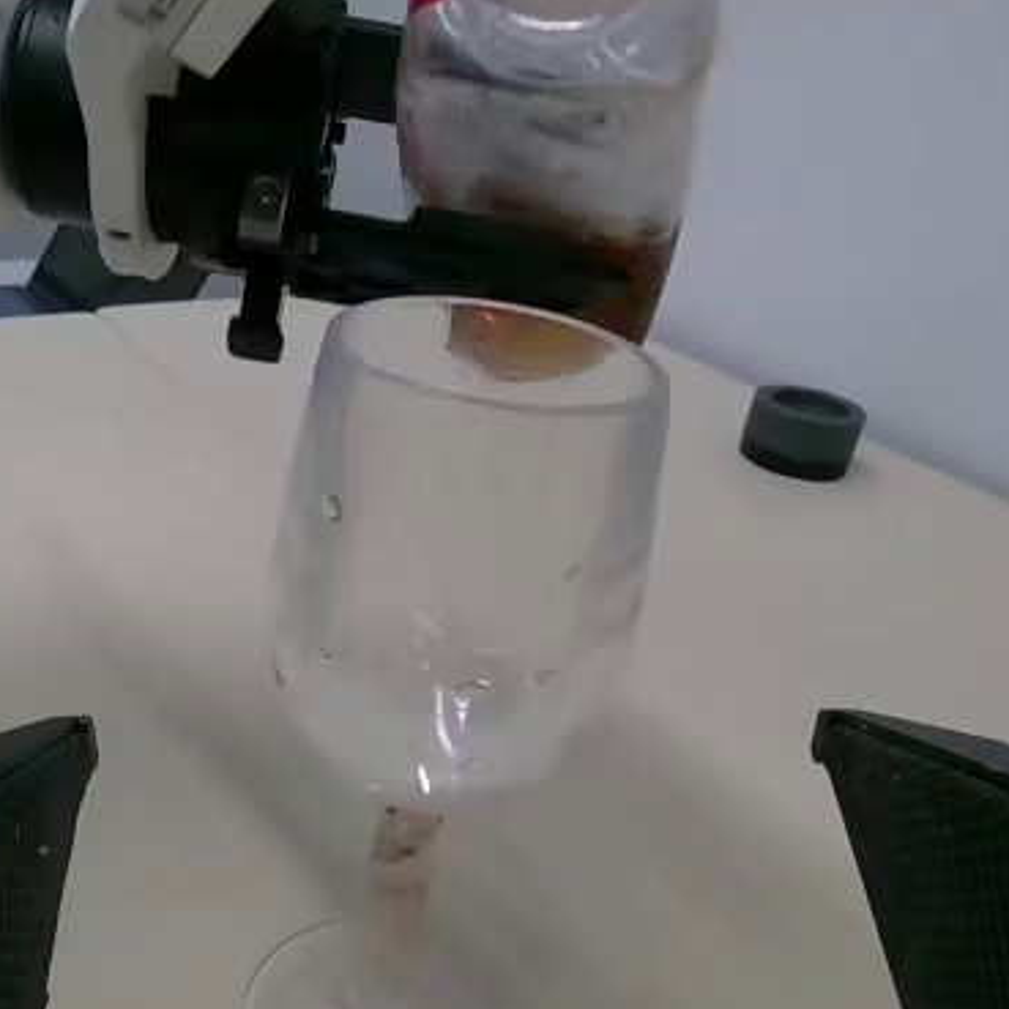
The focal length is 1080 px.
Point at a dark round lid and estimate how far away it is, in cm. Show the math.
Pixel: (805, 425)
Edges: (747, 415), (853, 450)
Size in pixels = √((853 - 747)² + (450 - 415)²) = 112 px
Real size ≈ 6.2 cm
Distance = focal length · real size / size in pixels = 1080 · 6.2 / 112 = 59.8 cm
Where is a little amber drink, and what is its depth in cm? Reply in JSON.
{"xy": [641, 277], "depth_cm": 24.3}
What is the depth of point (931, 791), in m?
0.084
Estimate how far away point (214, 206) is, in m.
0.240
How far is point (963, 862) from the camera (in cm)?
8.0
